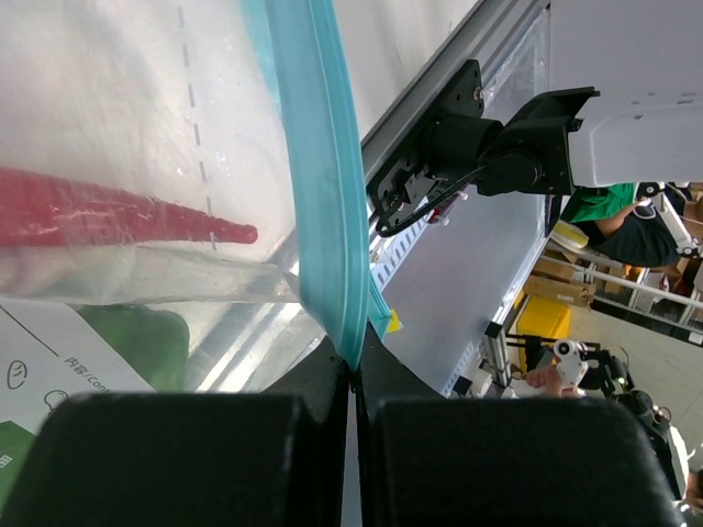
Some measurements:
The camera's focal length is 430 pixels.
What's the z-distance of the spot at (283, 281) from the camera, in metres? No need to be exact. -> 0.34 m
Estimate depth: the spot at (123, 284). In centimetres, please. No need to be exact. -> 25 cm
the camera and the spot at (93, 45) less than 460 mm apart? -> Yes
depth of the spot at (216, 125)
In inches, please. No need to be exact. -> 11 in
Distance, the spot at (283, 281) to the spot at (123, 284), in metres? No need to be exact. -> 0.12 m
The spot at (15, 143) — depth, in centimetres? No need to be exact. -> 19 cm
